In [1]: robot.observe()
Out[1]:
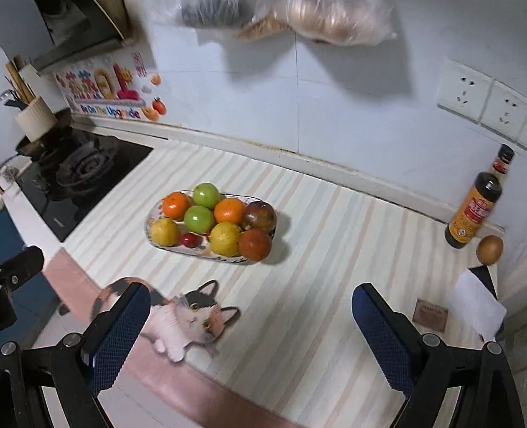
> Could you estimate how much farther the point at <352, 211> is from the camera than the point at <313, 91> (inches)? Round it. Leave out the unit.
3
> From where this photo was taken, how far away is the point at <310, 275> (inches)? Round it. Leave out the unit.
18
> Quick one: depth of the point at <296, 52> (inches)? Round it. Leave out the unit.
16
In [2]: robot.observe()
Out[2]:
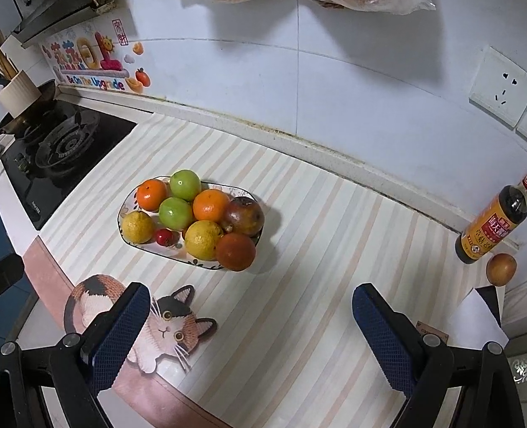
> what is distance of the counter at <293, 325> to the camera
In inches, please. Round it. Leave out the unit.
14
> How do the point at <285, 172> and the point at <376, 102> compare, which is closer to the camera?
point at <376, 102>
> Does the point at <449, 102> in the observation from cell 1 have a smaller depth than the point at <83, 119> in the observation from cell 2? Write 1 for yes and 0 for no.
1
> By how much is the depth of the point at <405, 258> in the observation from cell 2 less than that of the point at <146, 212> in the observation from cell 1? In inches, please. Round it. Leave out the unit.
7
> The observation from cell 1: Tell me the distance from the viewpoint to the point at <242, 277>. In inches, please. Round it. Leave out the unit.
18
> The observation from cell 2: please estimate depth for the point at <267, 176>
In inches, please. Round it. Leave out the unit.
20
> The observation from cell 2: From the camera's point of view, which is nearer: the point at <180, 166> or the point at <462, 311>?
point at <462, 311>
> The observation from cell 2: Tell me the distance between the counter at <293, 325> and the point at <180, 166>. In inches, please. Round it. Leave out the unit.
15
